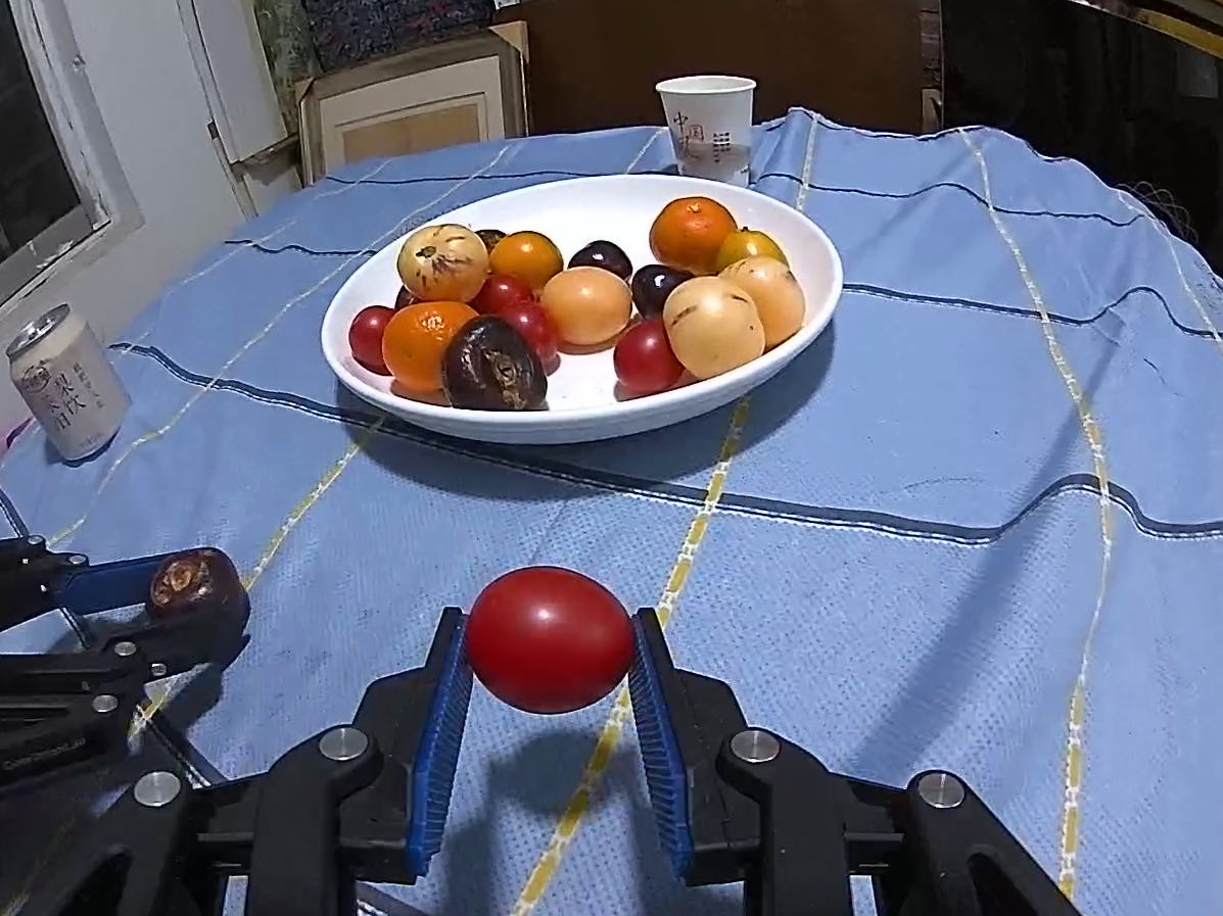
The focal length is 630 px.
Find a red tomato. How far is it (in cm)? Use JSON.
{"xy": [550, 636], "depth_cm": 10.6}
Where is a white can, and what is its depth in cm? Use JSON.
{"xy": [67, 383], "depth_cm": 29.9}
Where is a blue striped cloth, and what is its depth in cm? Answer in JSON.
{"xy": [1038, 535], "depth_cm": 16.1}
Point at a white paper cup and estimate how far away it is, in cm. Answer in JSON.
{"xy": [709, 110], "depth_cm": 37.6}
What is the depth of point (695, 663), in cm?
17.5
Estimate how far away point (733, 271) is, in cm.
23.9
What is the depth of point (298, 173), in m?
1.504
